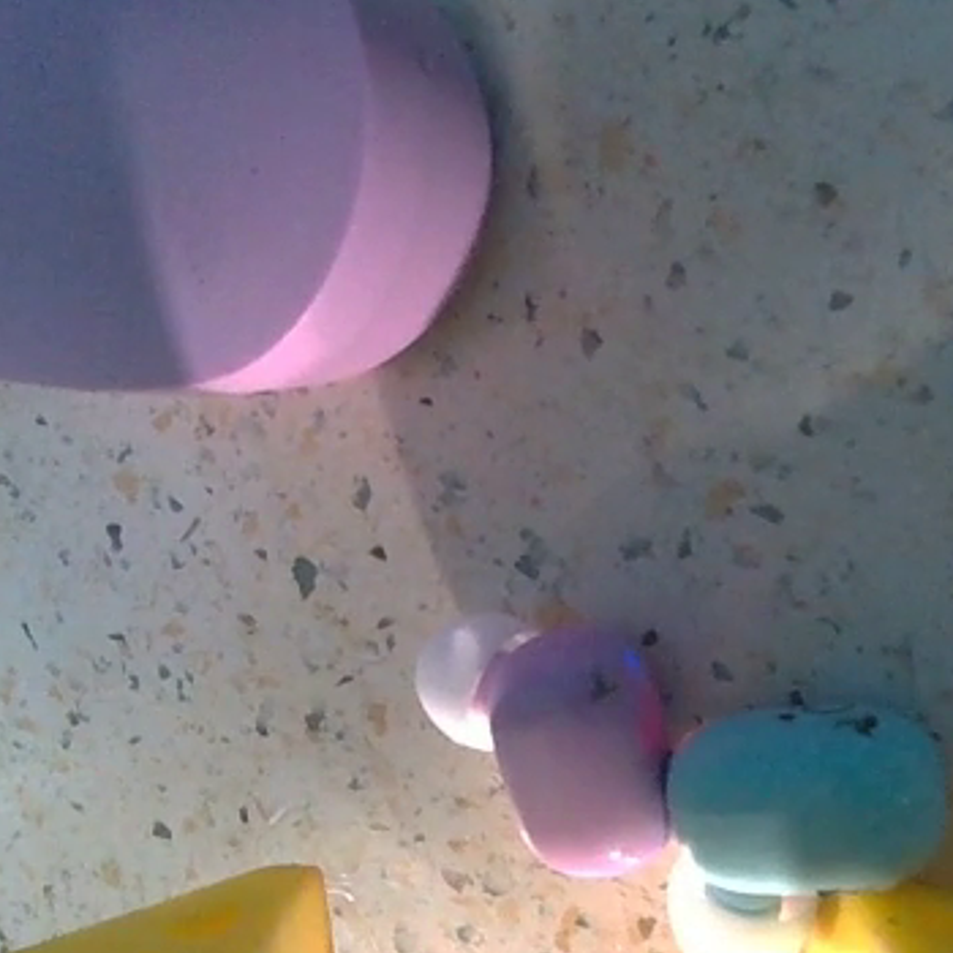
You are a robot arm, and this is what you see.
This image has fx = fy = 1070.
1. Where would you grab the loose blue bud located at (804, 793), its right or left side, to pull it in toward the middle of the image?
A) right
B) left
B)
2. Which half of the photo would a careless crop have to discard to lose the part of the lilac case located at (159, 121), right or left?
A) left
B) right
A)
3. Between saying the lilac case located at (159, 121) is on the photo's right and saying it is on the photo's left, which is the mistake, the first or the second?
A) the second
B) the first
B)
